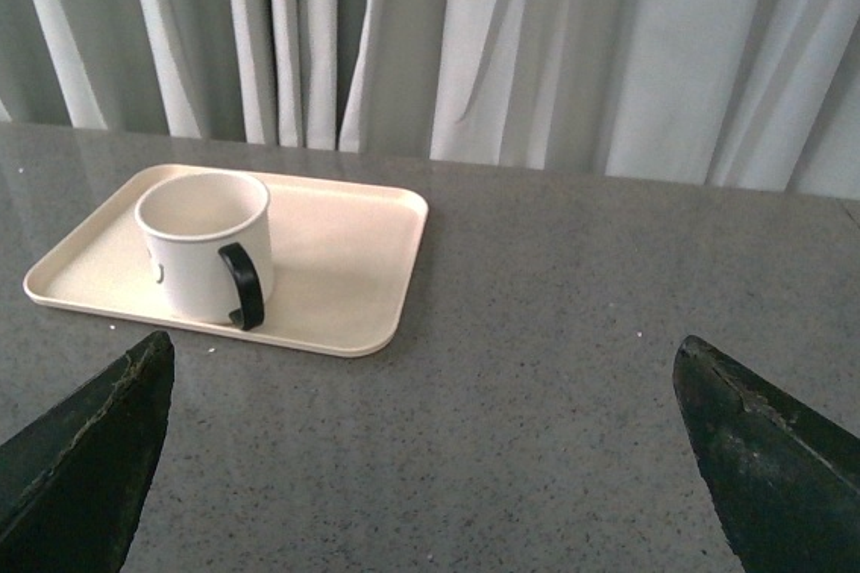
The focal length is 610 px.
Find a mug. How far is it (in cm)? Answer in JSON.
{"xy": [204, 263], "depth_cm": 41.3}
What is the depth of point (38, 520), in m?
0.07
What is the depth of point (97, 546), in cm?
7.7
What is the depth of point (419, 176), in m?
0.65
